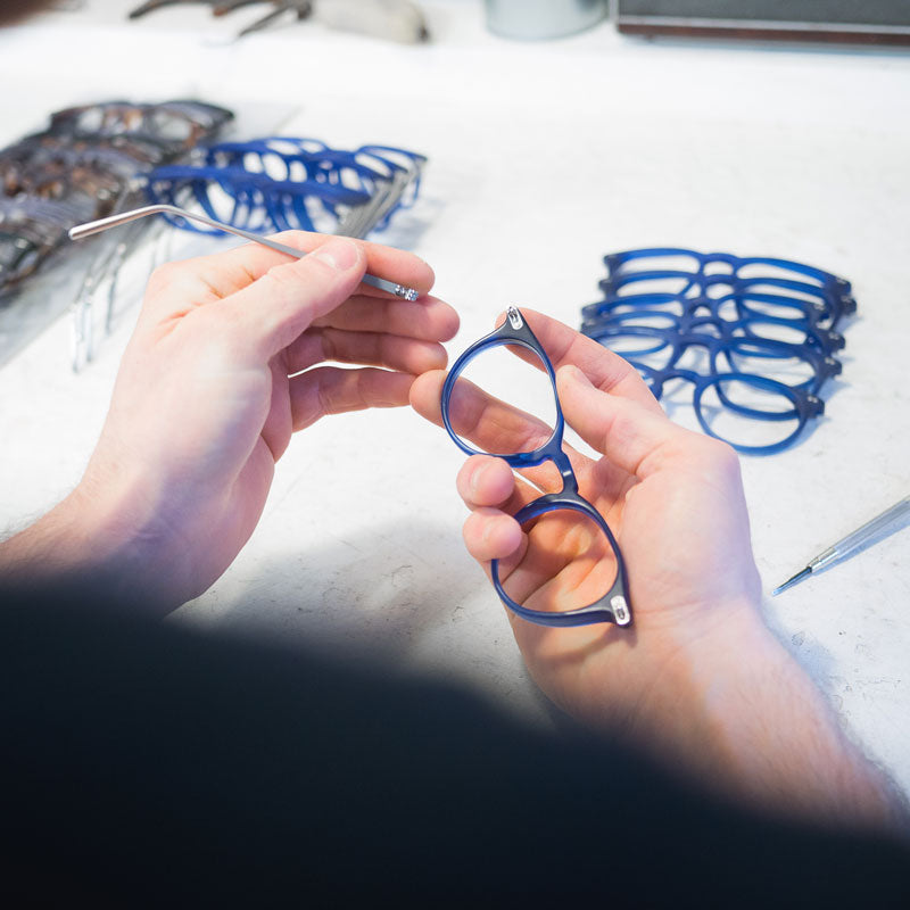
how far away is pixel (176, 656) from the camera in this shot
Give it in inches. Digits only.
12.7
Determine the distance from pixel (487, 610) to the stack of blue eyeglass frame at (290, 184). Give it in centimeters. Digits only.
33.1
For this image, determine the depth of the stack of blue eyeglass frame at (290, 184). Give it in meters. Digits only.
0.760
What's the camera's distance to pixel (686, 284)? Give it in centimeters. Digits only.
68.2
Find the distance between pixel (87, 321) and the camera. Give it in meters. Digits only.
0.727
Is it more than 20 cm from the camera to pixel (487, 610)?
yes
